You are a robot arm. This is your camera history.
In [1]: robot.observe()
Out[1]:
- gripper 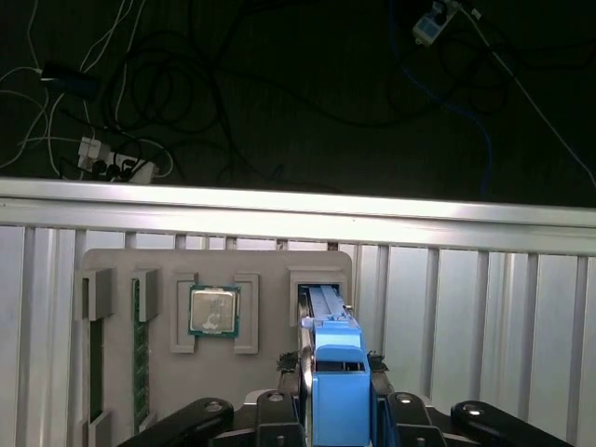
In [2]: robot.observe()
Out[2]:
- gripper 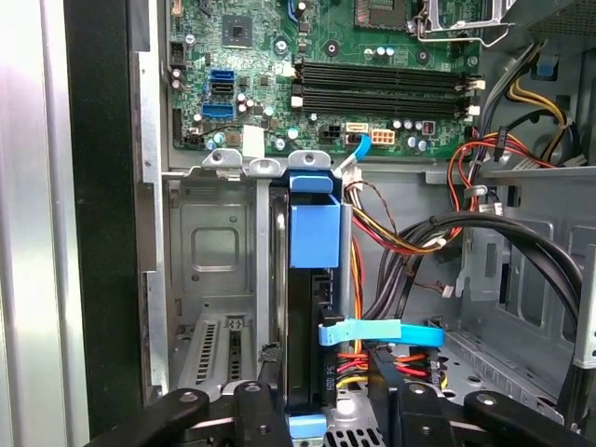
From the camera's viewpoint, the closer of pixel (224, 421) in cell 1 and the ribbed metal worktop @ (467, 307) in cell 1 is pixel (224, 421) in cell 1.
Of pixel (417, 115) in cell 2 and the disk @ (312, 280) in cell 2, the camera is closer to the disk @ (312, 280) in cell 2.
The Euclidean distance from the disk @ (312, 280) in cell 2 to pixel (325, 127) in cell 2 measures 16 centimeters.
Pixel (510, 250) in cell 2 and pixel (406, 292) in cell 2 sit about 11 centimeters from each other.
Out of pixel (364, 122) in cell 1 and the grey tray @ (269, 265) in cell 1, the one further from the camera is pixel (364, 122) in cell 1.
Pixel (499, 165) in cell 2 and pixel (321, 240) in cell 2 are 21 centimeters apart.
